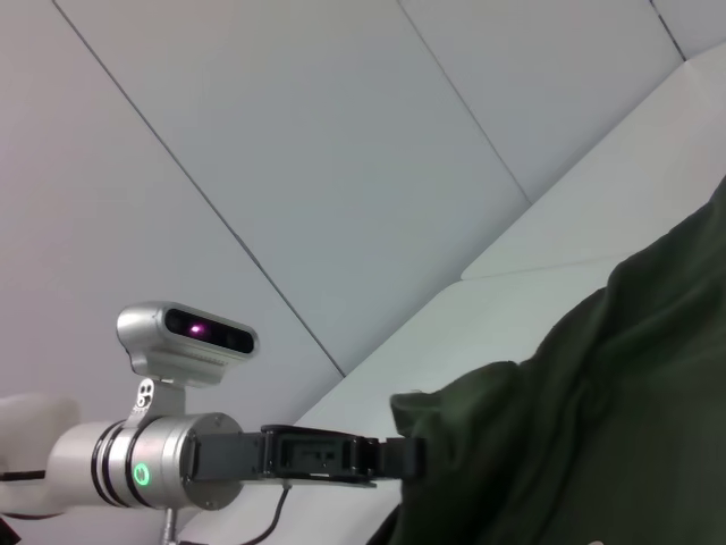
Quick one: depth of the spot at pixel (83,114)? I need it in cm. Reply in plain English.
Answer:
Its depth is about 79.6 cm.
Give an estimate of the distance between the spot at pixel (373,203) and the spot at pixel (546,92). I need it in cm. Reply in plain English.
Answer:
Close to 33.1 cm.
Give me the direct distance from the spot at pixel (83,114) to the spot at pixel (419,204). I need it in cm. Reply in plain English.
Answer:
My estimate is 43.7 cm.
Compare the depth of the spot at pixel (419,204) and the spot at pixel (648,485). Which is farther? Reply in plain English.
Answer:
The spot at pixel (419,204) is the farther one.
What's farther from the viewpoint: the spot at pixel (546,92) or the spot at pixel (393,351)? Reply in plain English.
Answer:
The spot at pixel (546,92) is the more distant one.
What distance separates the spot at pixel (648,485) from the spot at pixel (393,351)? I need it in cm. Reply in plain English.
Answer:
I'd say 50.5 cm.
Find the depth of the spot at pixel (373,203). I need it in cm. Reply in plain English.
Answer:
About 93.2 cm.
